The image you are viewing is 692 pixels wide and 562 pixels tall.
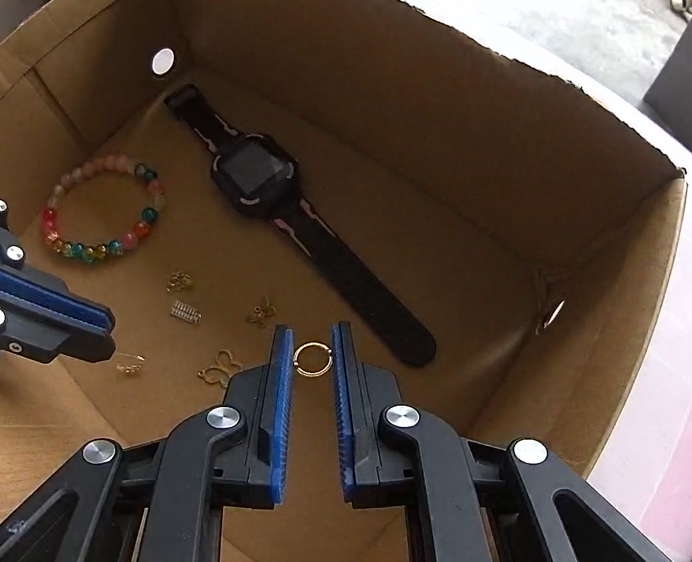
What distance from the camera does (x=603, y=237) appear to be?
14.1 centimetres

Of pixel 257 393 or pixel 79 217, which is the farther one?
pixel 79 217

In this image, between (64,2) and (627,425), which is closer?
(64,2)

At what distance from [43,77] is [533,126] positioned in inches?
9.29

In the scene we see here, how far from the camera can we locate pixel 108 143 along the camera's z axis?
22.1 centimetres

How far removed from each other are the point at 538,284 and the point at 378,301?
83mm

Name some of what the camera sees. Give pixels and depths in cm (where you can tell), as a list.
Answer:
- bracelet [105,217]
- box [440,114]: 15.1 cm
- gold ring [313,359]
- watch [267,195]: 19.6 cm

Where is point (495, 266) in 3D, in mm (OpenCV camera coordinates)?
(75, -6, 195)

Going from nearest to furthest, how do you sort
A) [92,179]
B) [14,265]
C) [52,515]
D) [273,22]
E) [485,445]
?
[52,515], [485,445], [14,265], [273,22], [92,179]

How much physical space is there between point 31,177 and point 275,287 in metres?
0.165

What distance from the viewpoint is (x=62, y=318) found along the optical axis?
4.51 inches

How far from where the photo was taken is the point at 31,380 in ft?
0.461

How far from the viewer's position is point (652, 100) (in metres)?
0.761

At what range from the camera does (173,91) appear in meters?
0.227

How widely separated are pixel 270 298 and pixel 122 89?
164mm

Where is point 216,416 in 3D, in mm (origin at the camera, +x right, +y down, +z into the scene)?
(-26, 28, 78)

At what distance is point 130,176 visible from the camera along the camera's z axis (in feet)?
0.697

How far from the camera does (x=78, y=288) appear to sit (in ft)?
0.632
